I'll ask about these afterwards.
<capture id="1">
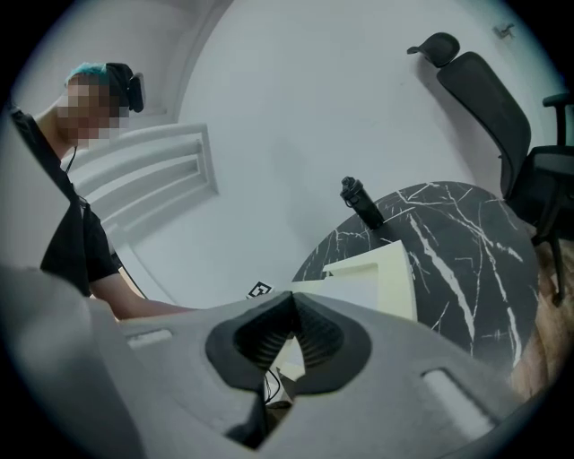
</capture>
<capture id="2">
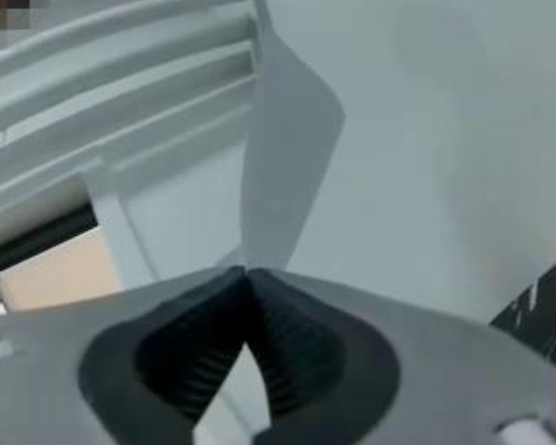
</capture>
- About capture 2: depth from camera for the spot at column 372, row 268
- around 119.8 cm
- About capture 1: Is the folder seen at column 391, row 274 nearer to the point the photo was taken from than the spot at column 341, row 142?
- yep
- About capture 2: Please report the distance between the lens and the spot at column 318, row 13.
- around 77.2 cm
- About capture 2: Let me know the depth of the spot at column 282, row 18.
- around 92.0 cm
